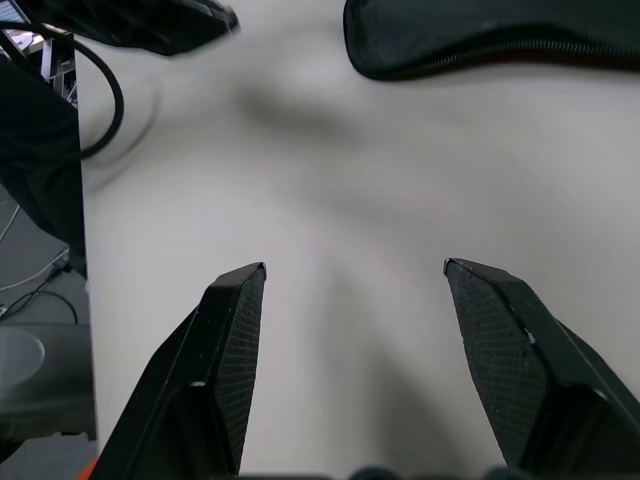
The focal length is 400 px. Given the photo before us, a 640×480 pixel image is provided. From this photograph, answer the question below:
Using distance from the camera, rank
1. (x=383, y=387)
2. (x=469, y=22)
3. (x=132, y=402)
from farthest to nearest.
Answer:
(x=469, y=22)
(x=383, y=387)
(x=132, y=402)

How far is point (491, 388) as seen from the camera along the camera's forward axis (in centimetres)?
7.8

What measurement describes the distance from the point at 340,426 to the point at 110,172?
0.21 meters

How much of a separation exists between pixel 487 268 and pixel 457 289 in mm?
10

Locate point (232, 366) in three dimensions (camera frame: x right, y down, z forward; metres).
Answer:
(-0.015, 0.022, 0.070)

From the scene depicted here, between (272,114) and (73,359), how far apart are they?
11.81 inches

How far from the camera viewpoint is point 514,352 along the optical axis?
0.225ft

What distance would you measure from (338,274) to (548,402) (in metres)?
0.10

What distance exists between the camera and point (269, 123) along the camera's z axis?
0.758 ft

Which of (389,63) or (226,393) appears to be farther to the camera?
(389,63)

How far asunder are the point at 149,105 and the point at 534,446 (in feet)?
0.96

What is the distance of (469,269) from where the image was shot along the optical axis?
3.54 inches

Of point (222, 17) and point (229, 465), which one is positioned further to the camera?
point (222, 17)

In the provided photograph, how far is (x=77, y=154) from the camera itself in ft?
0.88

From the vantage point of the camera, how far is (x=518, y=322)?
0.07 meters

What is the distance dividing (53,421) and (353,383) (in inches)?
13.67

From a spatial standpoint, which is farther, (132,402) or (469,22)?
(469,22)

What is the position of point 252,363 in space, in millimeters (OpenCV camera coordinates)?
(-13, 26, 83)

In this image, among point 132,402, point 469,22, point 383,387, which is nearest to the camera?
point 132,402

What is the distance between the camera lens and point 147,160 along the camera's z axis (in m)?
0.25

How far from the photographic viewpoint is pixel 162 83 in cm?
28.8

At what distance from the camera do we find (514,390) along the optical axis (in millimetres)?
69

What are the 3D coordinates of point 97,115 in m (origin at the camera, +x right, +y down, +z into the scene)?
(-0.161, -0.092, 0.289)
